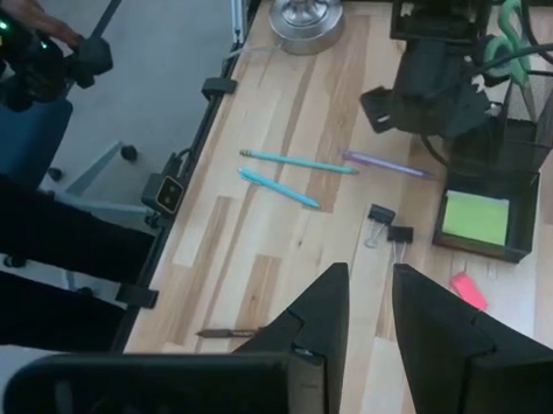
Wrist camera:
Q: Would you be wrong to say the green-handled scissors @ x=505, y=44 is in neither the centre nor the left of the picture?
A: No.
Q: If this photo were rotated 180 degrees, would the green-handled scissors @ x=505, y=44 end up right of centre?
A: No.
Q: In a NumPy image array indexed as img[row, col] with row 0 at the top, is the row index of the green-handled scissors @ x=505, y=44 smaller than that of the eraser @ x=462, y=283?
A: Yes.
